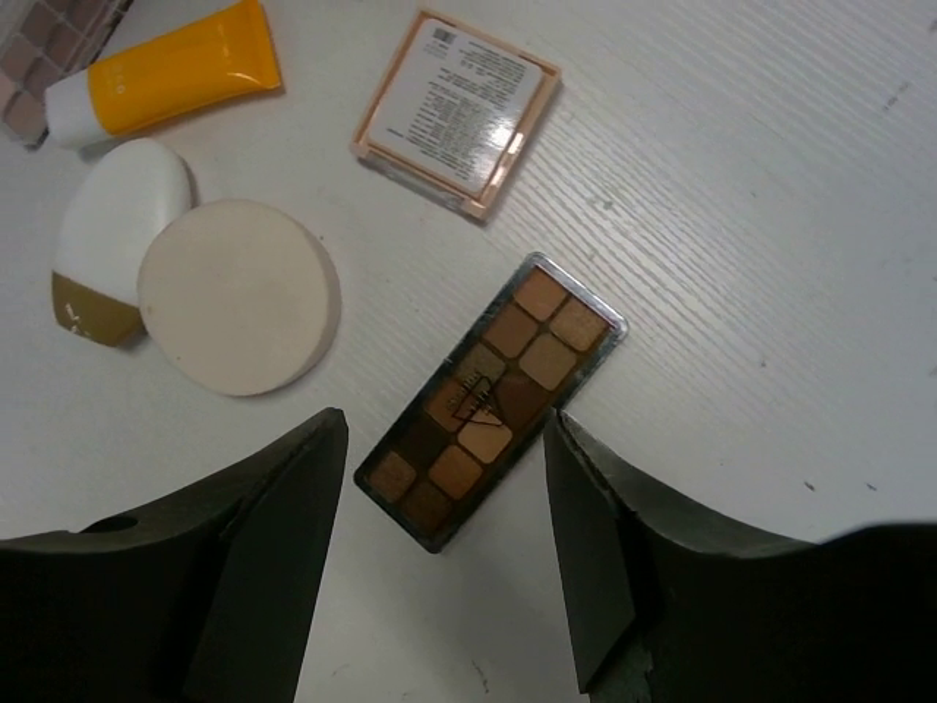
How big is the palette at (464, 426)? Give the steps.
True size ~ 13.1 cm
Opposite edges: (389, 515), (584, 287)
Size in pixels = sqrt((584 - 389)**2 + (515 - 287)**2) = 300 px
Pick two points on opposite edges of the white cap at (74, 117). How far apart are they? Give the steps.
True size ~ 3.3 cm
Opposite edges: (60, 81), (85, 145)
Size in pixels = sqrt((85 - 60)**2 + (145 - 81)**2) = 69 px
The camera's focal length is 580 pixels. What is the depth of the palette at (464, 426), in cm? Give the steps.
Distance = focal length * true size / size in pixels = 580 * 13.1 / 300 = 25.3 cm
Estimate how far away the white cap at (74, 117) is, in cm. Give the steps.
Distance = focal length * true size / size in pixels = 580 * 3.3 / 69 = 27.7 cm
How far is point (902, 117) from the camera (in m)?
0.219
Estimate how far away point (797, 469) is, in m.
0.228
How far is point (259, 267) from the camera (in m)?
0.259
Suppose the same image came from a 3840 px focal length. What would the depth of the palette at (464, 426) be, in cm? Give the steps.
Distance = focal length * true size / size in pixels = 3840 * 13.1 / 300 = 167.7 cm
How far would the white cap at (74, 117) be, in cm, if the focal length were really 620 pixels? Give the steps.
Distance = focal length * true size / size in pixels = 620 * 3.3 / 69 = 29.7 cm
